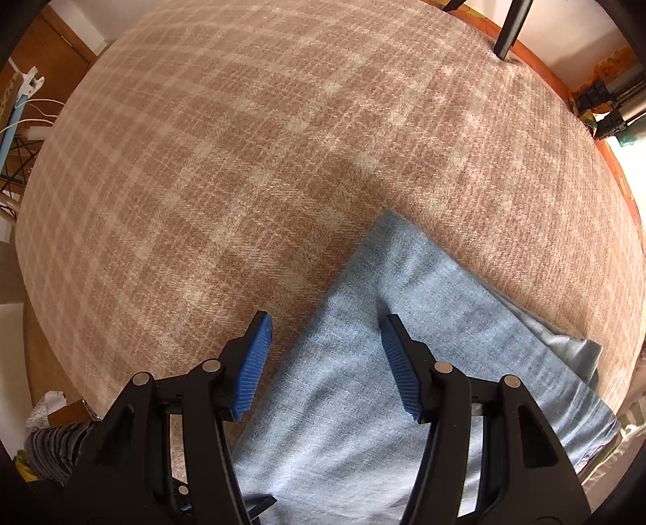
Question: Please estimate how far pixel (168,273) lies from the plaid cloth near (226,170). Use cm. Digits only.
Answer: 10.0

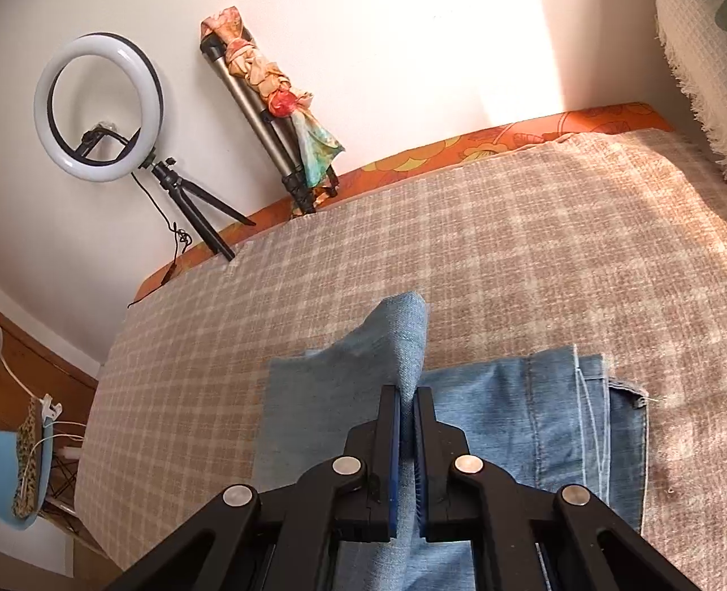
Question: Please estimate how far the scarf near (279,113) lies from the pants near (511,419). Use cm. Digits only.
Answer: 40.7

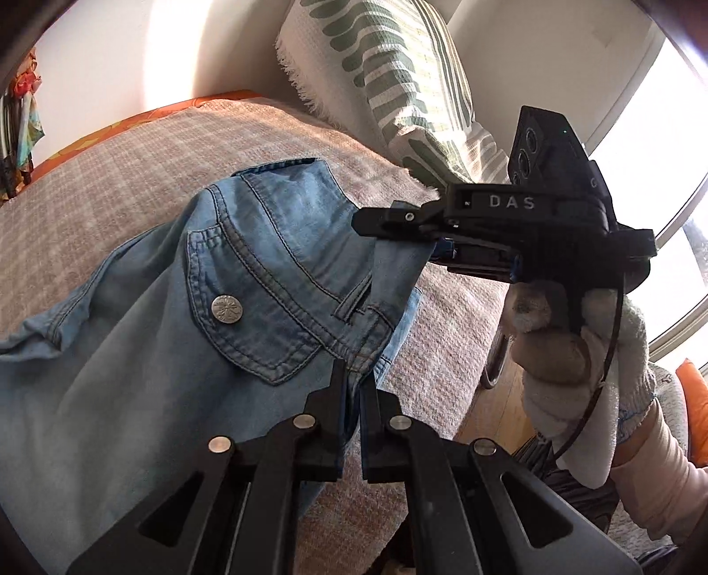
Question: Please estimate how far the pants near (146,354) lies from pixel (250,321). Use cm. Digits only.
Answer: 6.4

